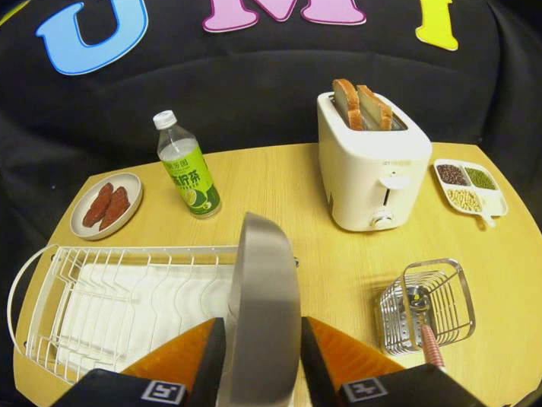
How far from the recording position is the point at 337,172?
313mm

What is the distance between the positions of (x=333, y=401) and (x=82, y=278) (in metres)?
0.464

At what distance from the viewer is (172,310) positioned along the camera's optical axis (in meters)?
0.290

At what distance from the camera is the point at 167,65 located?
1.423 ft

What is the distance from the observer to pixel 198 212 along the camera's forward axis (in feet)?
1.335

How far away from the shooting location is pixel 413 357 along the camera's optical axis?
205 millimetres

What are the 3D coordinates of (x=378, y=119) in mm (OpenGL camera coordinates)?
(143, 132, -296)

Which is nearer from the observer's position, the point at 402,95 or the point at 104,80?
the point at 104,80

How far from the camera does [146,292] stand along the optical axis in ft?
1.030

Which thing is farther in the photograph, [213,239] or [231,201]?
[231,201]

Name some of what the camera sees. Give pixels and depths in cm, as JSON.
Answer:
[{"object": "bottle", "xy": [187, 166], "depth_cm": 33.4}, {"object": "small dish", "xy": [106, 205], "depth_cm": 45.9}, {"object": "divided tray", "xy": [470, 187], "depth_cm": 37.2}, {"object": "dish rack", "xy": [112, 305], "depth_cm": 29.8}, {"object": "wooden table", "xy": [302, 183], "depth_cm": 45.8}, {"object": "white toaster", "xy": [372, 168], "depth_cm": 26.2}]

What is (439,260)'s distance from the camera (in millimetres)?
203

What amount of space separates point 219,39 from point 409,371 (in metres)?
0.604

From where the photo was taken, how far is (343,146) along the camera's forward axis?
0.268 meters

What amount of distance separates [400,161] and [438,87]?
52.3 centimetres

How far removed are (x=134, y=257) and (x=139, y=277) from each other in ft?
0.158

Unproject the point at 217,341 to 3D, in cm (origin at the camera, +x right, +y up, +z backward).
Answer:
(-2.7, -8.0, -10.6)
